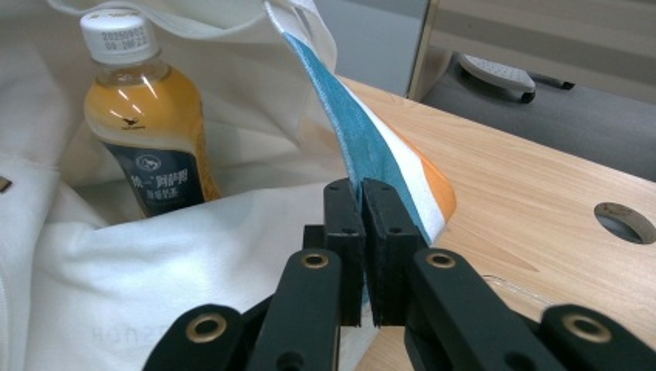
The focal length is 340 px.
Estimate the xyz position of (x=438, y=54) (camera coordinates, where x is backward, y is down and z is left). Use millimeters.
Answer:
(-1549, -603, -514)

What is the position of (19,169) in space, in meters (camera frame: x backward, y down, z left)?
(-0.205, -0.010, 0.189)

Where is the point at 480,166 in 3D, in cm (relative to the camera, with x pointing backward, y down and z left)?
(-35.9, -2.0, -16.4)

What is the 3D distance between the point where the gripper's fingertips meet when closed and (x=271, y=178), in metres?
0.191

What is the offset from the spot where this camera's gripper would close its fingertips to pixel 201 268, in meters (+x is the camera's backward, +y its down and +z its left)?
(-0.079, 0.041, 0.081)

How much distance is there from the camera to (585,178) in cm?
35.3

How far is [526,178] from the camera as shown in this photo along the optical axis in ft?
1.140

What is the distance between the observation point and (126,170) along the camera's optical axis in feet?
0.639

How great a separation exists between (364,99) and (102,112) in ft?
1.083

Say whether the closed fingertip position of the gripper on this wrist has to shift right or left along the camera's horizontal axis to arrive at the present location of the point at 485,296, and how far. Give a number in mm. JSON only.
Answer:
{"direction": "right", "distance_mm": 19}

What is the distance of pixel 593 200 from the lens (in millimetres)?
330

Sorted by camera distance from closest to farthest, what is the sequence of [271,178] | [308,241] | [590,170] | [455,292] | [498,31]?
[455,292], [308,241], [271,178], [590,170], [498,31]

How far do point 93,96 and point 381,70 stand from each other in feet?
4.692

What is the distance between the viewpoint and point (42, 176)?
8.34 inches

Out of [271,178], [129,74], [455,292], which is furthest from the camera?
[271,178]

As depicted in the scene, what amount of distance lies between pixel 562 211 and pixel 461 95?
1.527m

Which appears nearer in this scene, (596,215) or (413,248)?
(413,248)

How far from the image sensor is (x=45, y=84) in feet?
0.651

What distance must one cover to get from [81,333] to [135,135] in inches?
5.04

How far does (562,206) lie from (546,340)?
32.7 cm

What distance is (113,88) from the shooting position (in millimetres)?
164

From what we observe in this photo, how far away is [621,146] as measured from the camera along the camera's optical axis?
1.454 m

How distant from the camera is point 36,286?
0.628ft

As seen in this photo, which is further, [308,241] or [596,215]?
[596,215]

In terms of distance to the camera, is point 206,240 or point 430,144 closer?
point 206,240

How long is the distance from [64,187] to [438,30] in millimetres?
1358

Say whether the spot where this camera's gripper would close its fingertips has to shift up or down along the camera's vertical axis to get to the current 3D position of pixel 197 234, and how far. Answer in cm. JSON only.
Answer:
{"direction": "down", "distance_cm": 2.3}
